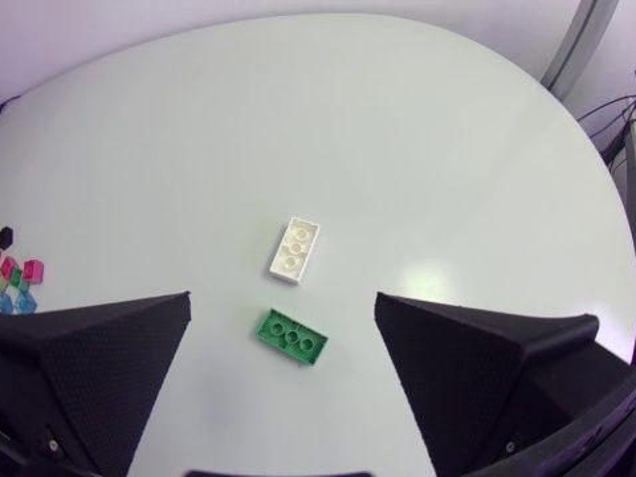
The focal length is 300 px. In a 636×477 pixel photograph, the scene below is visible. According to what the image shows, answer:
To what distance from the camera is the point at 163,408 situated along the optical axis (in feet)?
0.847

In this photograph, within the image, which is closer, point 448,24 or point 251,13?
point 251,13

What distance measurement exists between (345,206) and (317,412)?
0.229m

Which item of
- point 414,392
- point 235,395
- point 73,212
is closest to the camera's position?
point 414,392

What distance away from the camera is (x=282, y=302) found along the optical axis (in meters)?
0.308

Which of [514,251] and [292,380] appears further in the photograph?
[514,251]

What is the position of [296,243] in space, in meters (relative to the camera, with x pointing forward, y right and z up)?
(0.309, -0.022, -0.005)

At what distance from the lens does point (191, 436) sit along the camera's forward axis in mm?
250

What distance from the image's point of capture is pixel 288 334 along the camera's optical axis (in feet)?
0.906

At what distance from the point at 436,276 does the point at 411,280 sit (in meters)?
0.031

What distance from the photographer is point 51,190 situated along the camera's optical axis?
0.362 meters

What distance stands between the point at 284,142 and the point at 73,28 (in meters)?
0.646

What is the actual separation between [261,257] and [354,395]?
0.581ft

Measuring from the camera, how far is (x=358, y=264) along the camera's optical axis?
32.4cm

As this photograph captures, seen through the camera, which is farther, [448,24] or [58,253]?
[448,24]

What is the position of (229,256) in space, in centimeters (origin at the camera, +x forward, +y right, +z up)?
(32.5, -9.7, -2.0)

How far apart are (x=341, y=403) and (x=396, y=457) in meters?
0.091

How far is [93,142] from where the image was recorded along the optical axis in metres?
0.396

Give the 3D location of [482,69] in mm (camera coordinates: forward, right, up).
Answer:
(466, 339, 325)

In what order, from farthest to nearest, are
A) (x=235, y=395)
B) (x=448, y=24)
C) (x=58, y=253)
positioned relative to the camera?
(x=448, y=24) → (x=58, y=253) → (x=235, y=395)

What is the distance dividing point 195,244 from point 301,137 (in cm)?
19.6

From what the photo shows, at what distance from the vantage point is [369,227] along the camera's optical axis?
340 millimetres

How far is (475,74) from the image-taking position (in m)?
0.456
